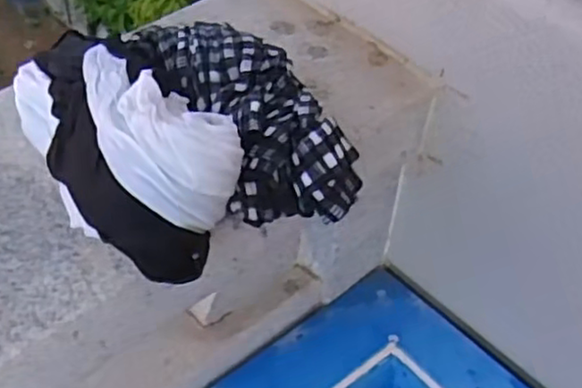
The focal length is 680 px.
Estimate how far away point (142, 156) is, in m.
0.332
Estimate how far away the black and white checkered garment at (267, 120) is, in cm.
38.1
